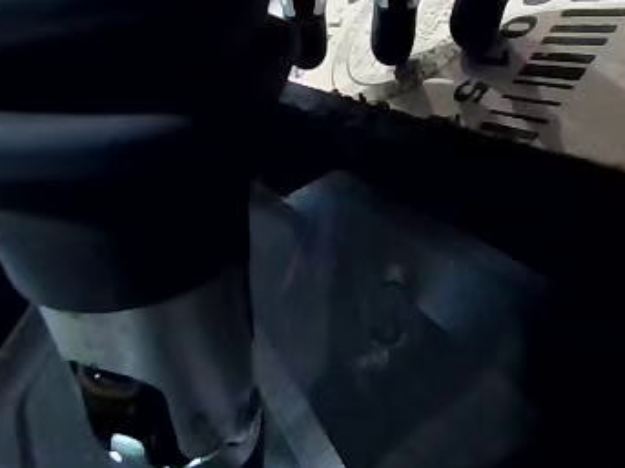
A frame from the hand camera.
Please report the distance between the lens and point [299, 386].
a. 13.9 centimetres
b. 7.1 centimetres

a. 13.9 centimetres

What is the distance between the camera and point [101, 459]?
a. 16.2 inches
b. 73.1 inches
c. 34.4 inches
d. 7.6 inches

d. 7.6 inches

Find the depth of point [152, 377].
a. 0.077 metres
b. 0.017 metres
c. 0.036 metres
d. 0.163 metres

a. 0.077 metres

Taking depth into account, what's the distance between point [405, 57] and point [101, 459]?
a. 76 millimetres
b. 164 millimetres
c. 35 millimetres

b. 164 millimetres

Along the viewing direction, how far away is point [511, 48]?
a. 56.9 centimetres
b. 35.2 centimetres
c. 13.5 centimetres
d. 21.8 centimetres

c. 13.5 centimetres

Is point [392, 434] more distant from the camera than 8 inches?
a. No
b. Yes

a. No

